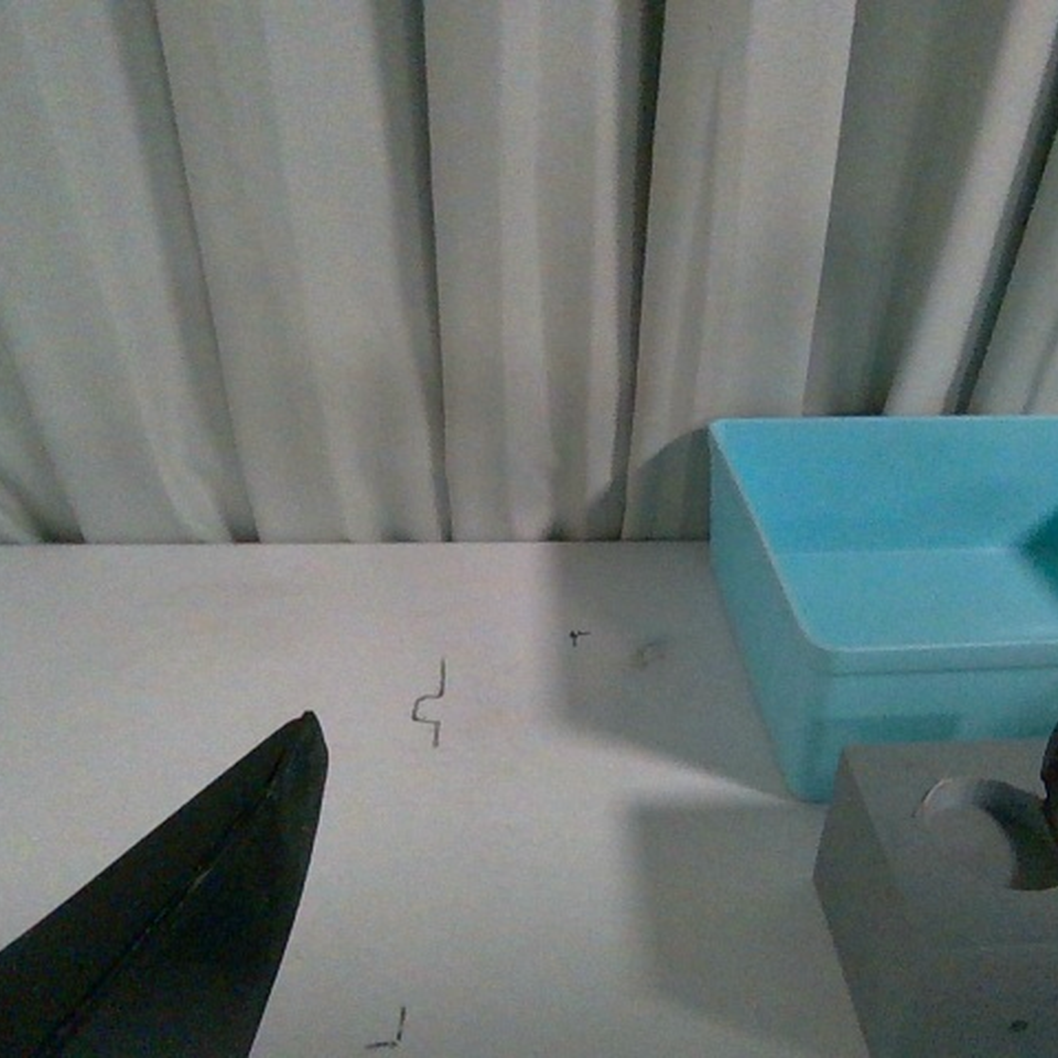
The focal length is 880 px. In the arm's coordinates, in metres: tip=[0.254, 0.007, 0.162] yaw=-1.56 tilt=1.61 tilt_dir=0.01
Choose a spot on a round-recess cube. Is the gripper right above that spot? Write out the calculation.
Round-recess cube: at (940, 913)
Going straight down, the gripper lands: below the image
Offset right in the image ≈ 0.111 m
Offset up in the image ≈ 0.110 m
Image right, in the arm's axes = (cos(yaw), sin(yaw)) = (cos(-1.56), sin(-1.56)) = (0.011, -1.000)
Image up, in the arm's axes = (-sin(yaw), cos(yaw)) = (1.000, 0.011)
Move = offset right · image right + offset up · image up = 0.111 · (0.011, -1.000) + 0.110 · (1.000, 0.011) = (0.111, -0.110) m
Goal = tip + move = (0.254, 0.007) + (0.111, -0.110) = (0.365, -0.103) m
Distance to move = √(0.111² + (-0.110)²) = 0.156 m
Lined up (within 0.02 m)? 0.156 ≥ 0.02, so no
